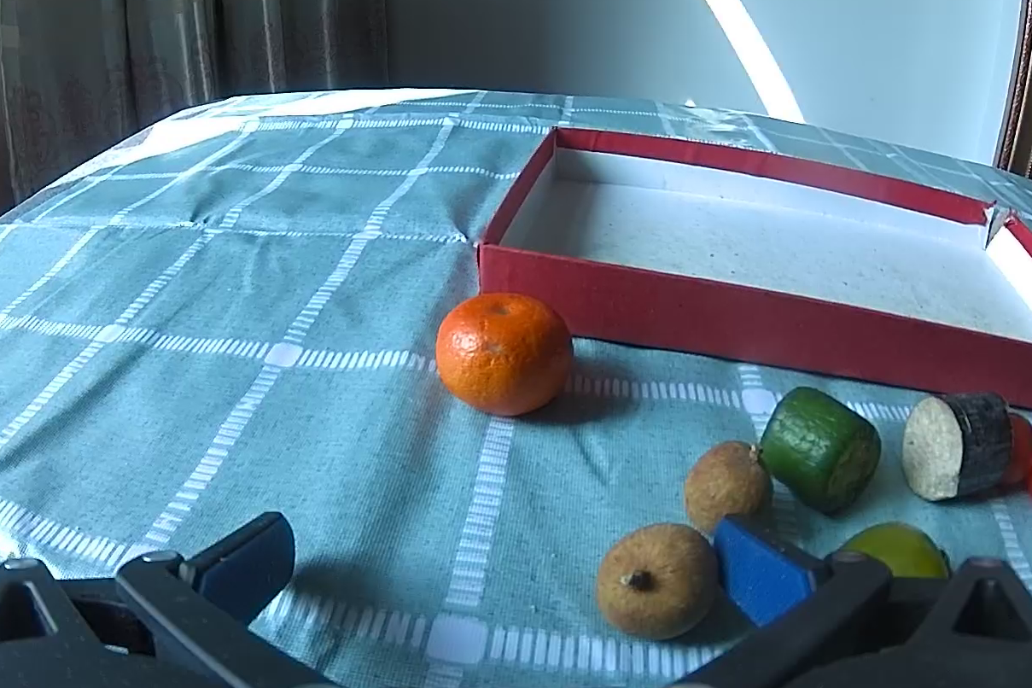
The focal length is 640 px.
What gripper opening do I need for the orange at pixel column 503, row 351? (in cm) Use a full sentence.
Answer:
The estimated width of the orange at pixel column 503, row 351 is 4.4 cm.
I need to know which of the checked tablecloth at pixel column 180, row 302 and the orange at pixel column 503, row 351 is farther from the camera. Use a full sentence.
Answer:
In terms of distance to the camera, between the checked tablecloth at pixel column 180, row 302 and the orange at pixel column 503, row 351 the larger belongs to the checked tablecloth.
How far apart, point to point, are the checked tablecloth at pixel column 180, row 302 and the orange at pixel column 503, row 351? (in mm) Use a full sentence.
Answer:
A straight line from the checked tablecloth at pixel column 180, row 302 to the orange at pixel column 503, row 351 would be 167 mm long.
